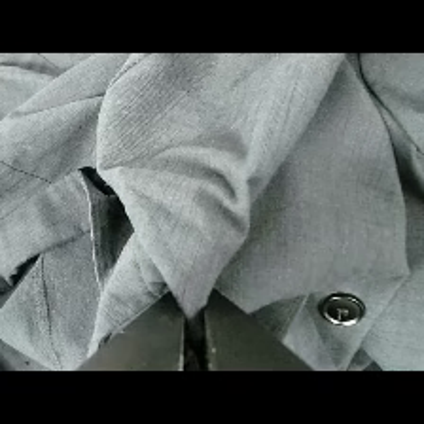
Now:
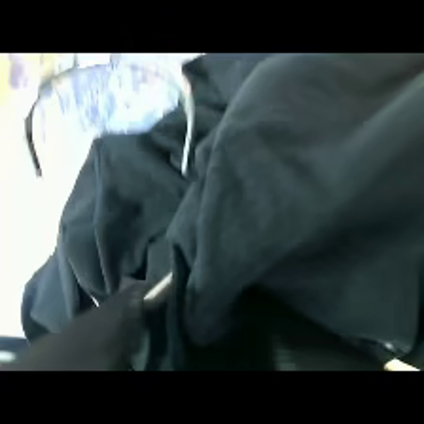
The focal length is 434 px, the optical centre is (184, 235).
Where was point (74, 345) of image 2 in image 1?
on the gripper
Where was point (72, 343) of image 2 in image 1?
on the gripper
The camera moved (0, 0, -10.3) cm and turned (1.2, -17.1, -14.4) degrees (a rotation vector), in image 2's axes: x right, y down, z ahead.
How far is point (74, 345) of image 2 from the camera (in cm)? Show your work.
Match in image 1: it moves with the camera, so can't triangulate
Depth ≈ 10.9 cm
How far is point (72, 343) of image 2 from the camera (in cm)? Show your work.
Match in image 1: it moves with the camera, so can't triangulate
Depth ≈ 10.9 cm
